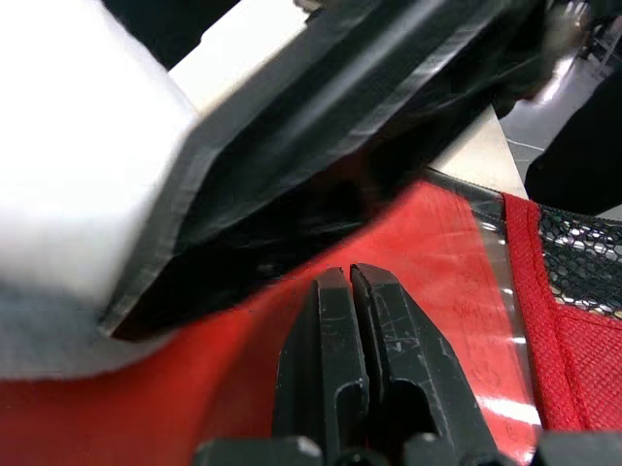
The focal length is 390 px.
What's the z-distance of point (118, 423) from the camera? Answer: 7.8 cm
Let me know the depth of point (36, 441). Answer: 7.5 cm
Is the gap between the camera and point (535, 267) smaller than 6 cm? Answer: No
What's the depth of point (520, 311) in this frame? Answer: 11.0 cm
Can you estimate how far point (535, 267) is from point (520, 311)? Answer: 1.9 cm
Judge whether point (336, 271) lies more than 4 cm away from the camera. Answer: Yes
